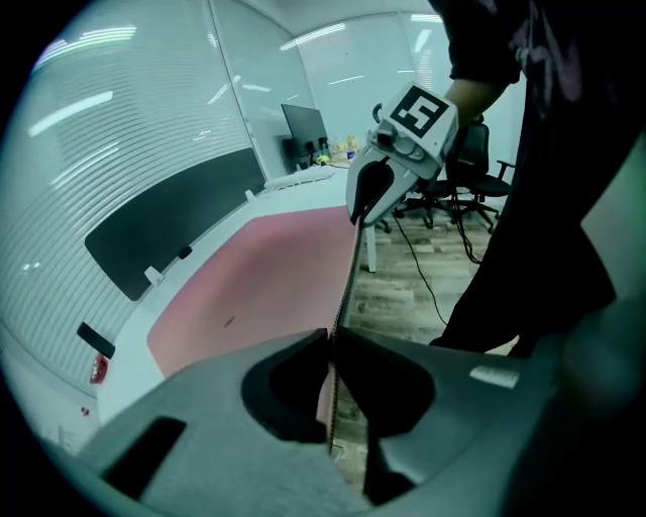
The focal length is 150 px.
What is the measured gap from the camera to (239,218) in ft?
1.721

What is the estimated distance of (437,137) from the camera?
118 mm

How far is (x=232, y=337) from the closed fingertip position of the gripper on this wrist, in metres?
0.142

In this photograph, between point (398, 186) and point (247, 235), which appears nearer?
point (398, 186)

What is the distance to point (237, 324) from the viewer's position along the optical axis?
0.170m

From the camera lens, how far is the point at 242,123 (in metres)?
0.595

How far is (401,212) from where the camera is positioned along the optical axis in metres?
1.490

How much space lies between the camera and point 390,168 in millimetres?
181

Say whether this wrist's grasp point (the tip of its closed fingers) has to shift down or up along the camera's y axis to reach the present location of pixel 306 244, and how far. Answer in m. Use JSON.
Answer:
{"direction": "up", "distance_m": 0.073}

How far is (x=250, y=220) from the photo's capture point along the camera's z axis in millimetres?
456

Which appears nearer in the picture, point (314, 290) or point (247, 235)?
point (314, 290)

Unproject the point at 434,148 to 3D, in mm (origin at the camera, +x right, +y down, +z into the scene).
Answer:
(115, -116, 124)

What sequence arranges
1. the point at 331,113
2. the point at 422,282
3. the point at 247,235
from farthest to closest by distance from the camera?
the point at 331,113, the point at 422,282, the point at 247,235

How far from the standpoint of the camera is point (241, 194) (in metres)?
0.639

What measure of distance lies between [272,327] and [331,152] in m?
1.239

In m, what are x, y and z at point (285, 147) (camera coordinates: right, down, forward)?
(-0.312, -0.790, 0.958)

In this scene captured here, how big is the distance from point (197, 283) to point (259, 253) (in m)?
0.159

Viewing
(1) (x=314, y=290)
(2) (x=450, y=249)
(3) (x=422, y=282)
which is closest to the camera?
(1) (x=314, y=290)

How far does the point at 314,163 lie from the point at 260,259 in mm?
1120

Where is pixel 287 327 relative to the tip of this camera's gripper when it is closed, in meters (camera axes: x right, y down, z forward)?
(-0.053, 0.026, 0.046)

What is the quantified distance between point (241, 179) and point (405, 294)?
1.137m

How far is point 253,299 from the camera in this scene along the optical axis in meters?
0.198

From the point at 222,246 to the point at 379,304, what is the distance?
0.883 m

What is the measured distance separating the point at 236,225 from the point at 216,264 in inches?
8.62

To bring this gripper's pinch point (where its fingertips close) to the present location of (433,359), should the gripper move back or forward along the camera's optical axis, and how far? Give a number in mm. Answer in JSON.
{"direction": "back", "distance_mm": 57}

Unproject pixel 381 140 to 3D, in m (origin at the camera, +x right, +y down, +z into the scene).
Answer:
(0.068, -0.147, 0.162)

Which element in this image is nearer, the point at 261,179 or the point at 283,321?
the point at 283,321
